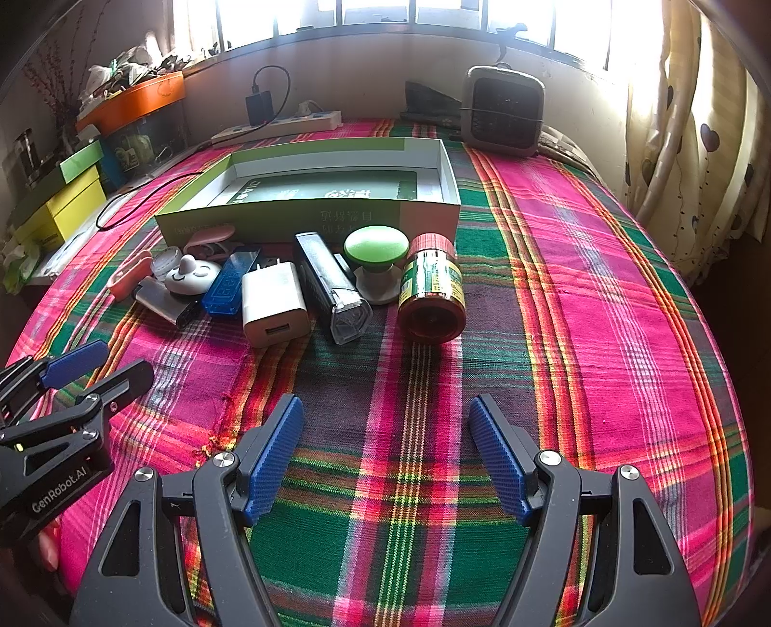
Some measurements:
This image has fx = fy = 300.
1. Which way does the small heater have to go in the picture to reach the red-lidded jar? Up or down?
down
2. Which is it in the photo: is the white charger to the left or to the right of the red-lidded jar?
left
3. In relation to the small heater, is the green knob right or left in the image?
left
4. At a 10 millimeters opening, is the red-lidded jar narrow enough for the gripper fingers?
no
5. Down or up in the picture: which way must the small heater go to end up at the white charger?
down
6. Does the green box @ 333,188 lie farther from the camera than the white charger, or closer to it?
farther
7. Looking at this image, is the small heater placed to the right or the left of the green box @ 333,188?
right
